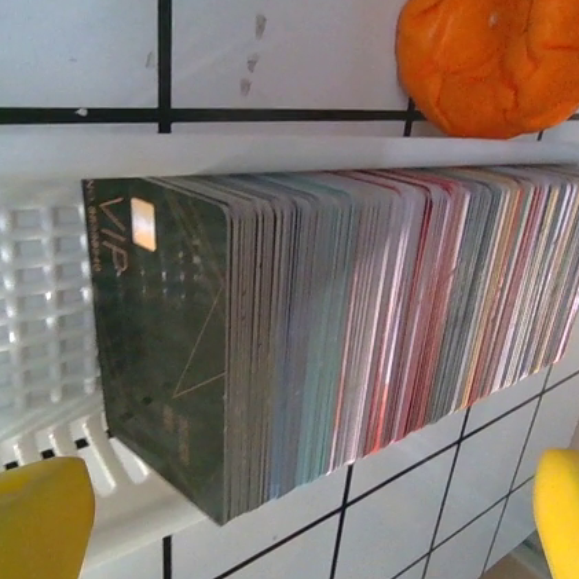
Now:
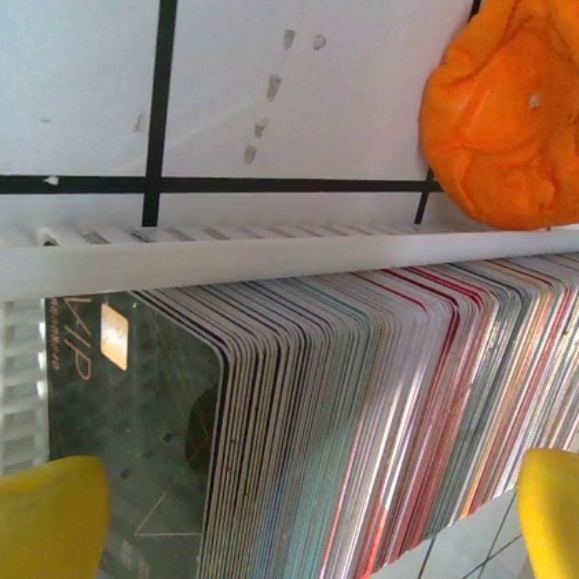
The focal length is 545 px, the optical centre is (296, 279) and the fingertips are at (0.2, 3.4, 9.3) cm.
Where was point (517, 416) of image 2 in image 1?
[504, 309]
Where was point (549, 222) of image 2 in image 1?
[514, 128]
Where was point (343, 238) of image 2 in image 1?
[329, 137]
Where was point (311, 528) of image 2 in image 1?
[320, 389]
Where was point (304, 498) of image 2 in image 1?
[310, 358]
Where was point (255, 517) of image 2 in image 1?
[270, 369]
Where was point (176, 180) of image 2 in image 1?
[184, 111]
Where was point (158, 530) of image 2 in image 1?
[191, 384]
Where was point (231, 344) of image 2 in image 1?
[234, 206]
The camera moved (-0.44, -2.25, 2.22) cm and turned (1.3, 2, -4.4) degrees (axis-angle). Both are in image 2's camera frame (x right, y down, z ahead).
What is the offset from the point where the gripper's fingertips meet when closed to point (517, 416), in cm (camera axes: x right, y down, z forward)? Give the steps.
In image 1: (504, 309)
Lens distortion: small
Without the rotation = (504, 309) rotated by (-1.3, -2, 4.4) degrees = (480, 336)
Disparity in y = 336 - 416 = -80 px
Pixels from centre = 336 - 279 = 57 px
Depth = (focal length × move down - pixels from centre × move ahead) / disparity = (545 × (-2.25) - 57 × 2.22) / (-80) = (-1226.25 - 126.54) / (-80) = -1352.79 / (-80) = 16.9 cm
Right of the camera = (x - centre x) × depth / focal length = (517 - 296) × 16.9 / 545 = 6.9 cm
Down from the camera = (y - centre y) × depth / focal length = (416 - 279) × 16.9 / 545 = 4.2 cm
Offset = (right, down, depth) - fingertips = (6.9, 4.2, 16.9) - (0.2, 3.4, 9.3) = (6.7, 0.8, 7.6) cm
If I closed now, would that point be between the fingertips? no
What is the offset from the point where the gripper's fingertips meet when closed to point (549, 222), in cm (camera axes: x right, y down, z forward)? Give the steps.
In image 1: (514, 128)
Lens distortion: small
Without the rotation = (514, 128) rotated by (-1.3, -2, 4.4) degrees = (501, 159)
Disparity in y = 159 - 222 = -63 px
Pixels from centre = 159 - 279 = -120 px
Depth = (focal length × move down - pixels from centre × move ahead) / disparity = (545 × (-2.25) - (-120) × 2.22) / (-63) = (-1226.25 - (-266.4)) / (-63) = -959.85 / (-63) = 15.2 cm
Right of the camera = (x - centre x) × depth / focal length = (549 - 296) × 15.2 / 545 = 7.1 cm
Down from the camera = (y - centre y) × depth / focal length = (222 - 279) × 15.2 / 545 = -1.6 cm
Offset = (right, down, depth) - fingertips = (7.1, -1.6, 15.2) - (0.2, 3.4, 9.3) = (6.9, -5.0, 5.9) cm
If I closed now, would that point be between the fingertips? no
